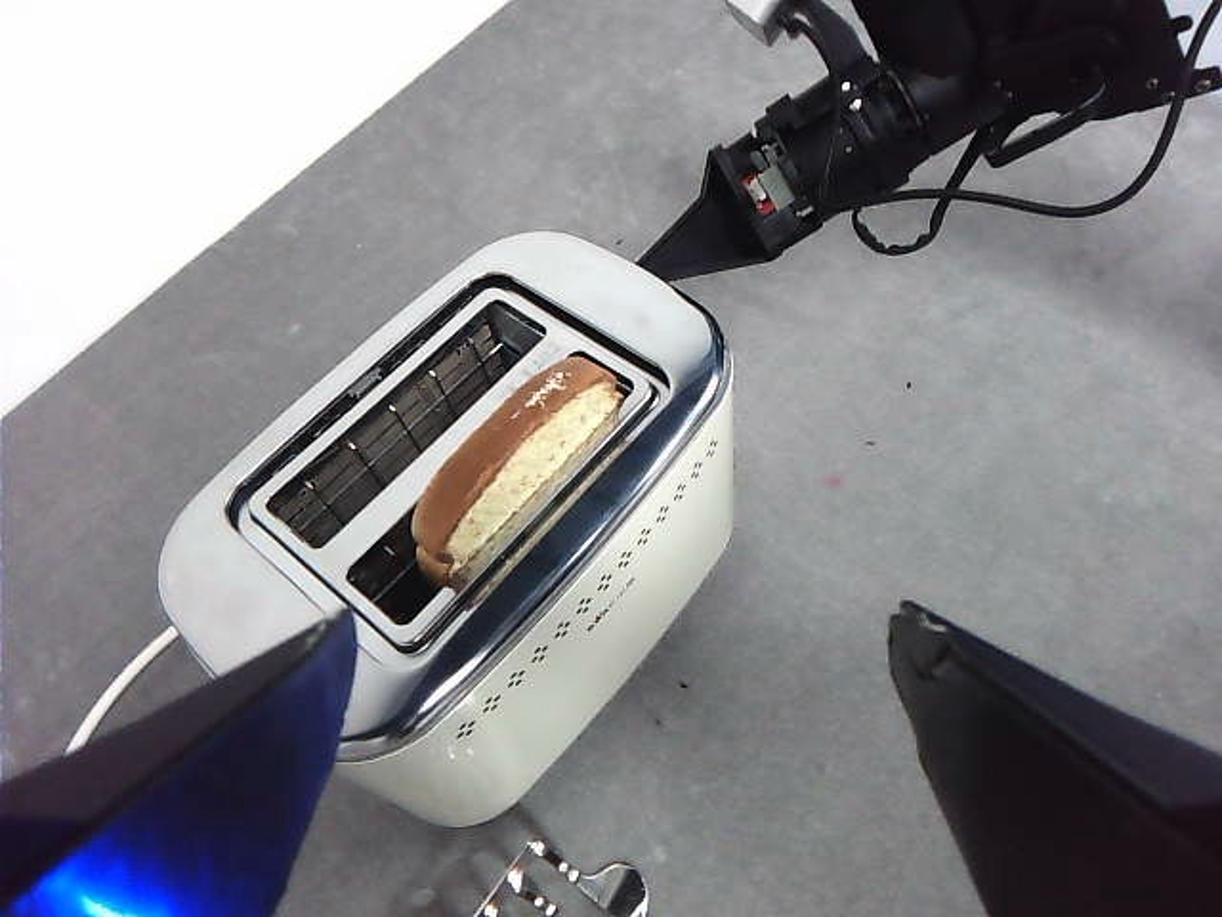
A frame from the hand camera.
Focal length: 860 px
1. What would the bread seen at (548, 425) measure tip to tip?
10.1cm
